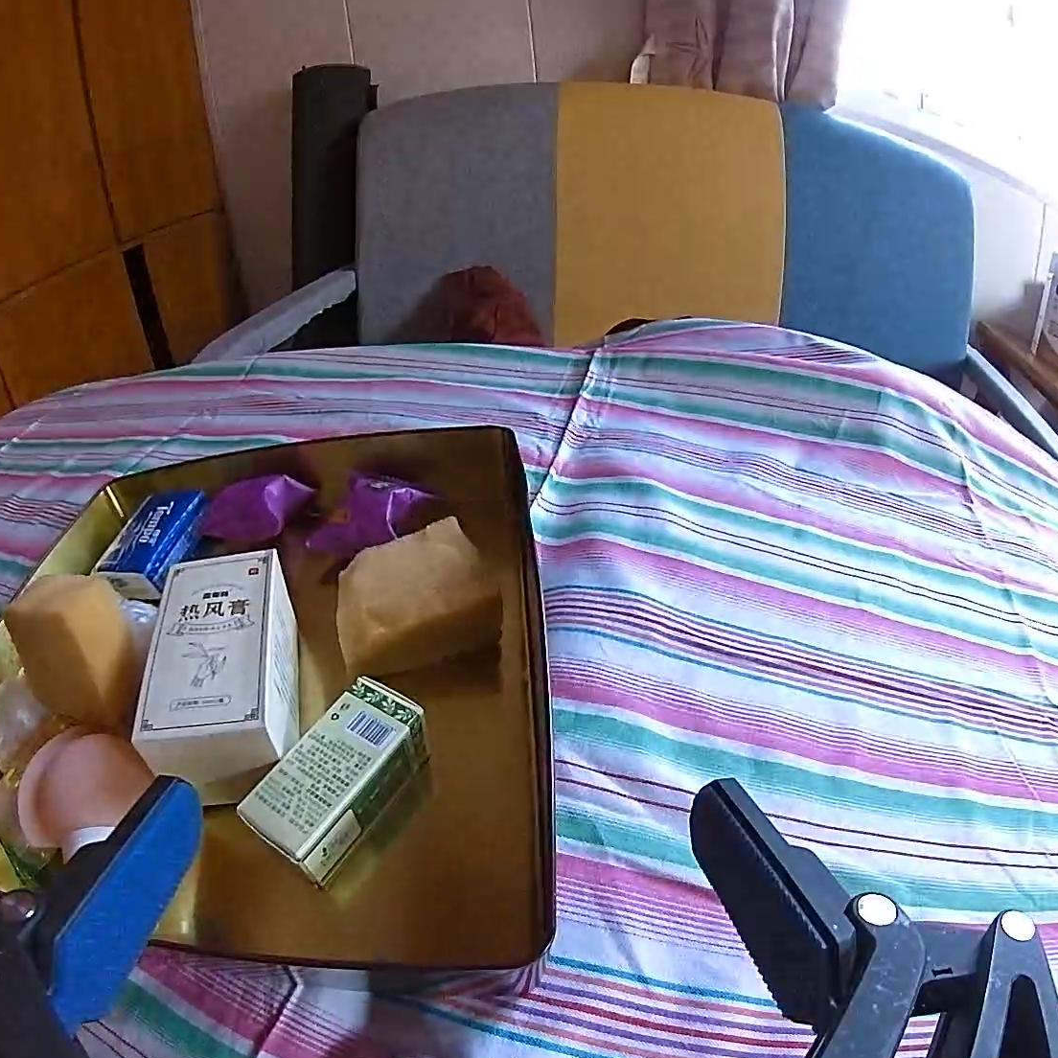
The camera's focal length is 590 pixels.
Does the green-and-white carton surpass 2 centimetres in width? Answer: yes
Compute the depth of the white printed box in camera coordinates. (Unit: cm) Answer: 20.4 centimetres
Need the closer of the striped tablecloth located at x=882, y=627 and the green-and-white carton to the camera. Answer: the green-and-white carton
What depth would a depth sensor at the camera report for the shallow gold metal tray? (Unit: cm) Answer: 20.1 centimetres
